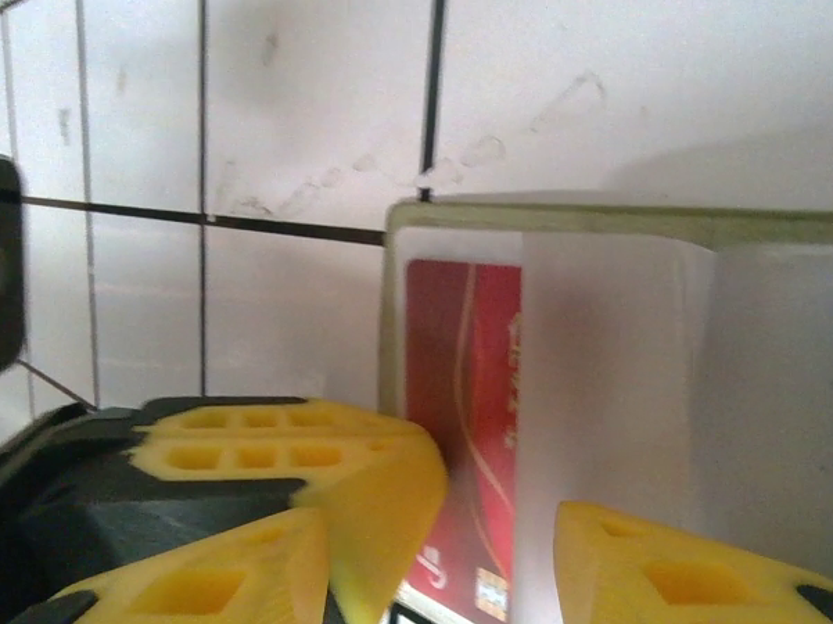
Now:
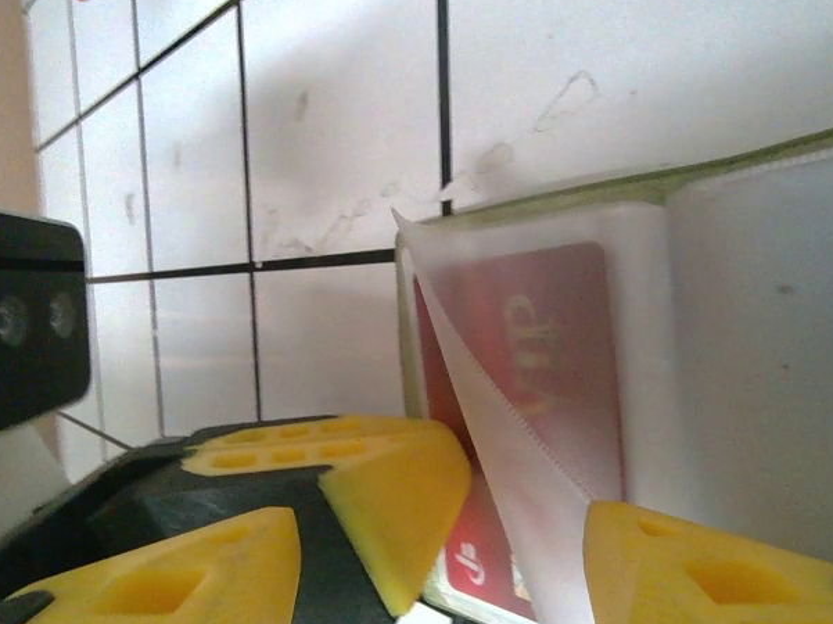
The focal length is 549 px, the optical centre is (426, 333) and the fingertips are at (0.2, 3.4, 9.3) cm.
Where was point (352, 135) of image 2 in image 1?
[327, 95]
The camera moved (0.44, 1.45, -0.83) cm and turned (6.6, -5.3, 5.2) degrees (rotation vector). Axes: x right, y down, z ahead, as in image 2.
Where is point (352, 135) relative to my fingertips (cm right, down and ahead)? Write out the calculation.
Same point in image 1: (327, 95)
Lens distortion: small
Without the rotation = (327, 95) rotated by (-6.6, 5.3, -5.2) degrees = (364, 176)
Shift in y = 176 - 135 = 41 px
Pixels from centre = 176 - 333 = -157 px
Depth = (focal length * move down - pixels from centre * move ahead) / shift = (549 * 1.45 - (-157) * (-0.83)) / 41 = (796.05 - 130.31) / 41 = 665.74 / 41 = 16.2 cm
Right of the camera = (x - centre x) * depth / focal length = (352 - 426) * 16.2 / 549 = -2.2 cm
Down from the camera = (y - centre y) * depth / focal length = (135 - 333) * 16.2 / 549 = -5.8 cm
Offset = (right, down, depth) - fingertips = (-2.2, -5.8, 16.2) - (0.2, 3.4, 9.3) = (-2.4, -9.2, 6.9) cm
Between the fingers? no
